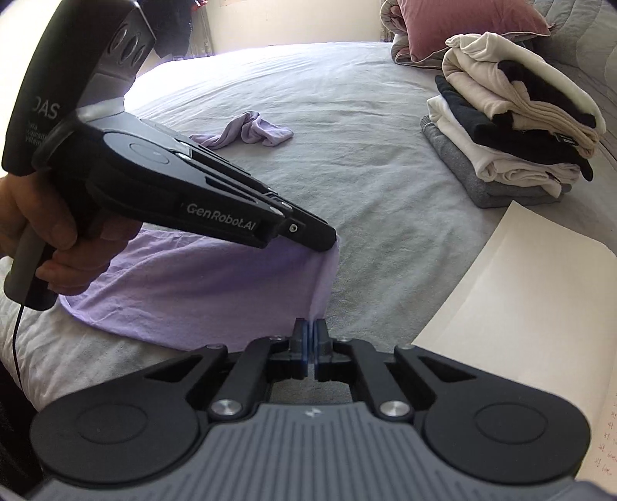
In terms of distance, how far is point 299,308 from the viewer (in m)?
0.181

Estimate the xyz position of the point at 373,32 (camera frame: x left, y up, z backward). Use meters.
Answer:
(-0.526, 1.869, -1.823)

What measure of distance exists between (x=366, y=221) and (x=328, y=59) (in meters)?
0.880

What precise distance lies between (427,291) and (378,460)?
179mm

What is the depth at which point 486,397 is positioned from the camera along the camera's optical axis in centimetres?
5.3

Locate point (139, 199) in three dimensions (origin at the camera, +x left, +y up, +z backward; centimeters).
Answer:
(5.4, 1.8, -7.9)

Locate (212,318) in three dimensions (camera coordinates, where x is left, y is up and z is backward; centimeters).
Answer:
(6.7, -4.3, -18.6)

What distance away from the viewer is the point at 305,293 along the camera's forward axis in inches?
7.27

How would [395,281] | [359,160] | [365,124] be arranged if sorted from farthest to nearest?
1. [365,124]
2. [359,160]
3. [395,281]

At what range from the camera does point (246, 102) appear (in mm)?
559

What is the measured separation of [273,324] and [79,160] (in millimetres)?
144

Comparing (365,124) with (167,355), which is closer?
(167,355)

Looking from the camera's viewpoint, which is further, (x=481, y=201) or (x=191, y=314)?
(x=481, y=201)

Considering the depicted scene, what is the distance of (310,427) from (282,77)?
0.837 m

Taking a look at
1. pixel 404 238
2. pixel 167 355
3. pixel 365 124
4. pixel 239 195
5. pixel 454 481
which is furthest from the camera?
pixel 365 124

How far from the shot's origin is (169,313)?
191 millimetres

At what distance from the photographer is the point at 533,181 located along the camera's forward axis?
0.774ft

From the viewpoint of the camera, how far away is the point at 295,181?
31.5cm

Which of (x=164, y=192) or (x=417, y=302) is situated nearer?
(x=164, y=192)

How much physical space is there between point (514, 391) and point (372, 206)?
0.236 m

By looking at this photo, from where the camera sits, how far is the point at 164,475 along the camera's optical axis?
3.4 centimetres

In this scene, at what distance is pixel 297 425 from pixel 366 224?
22.2 cm

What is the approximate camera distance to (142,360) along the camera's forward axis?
18.5 cm
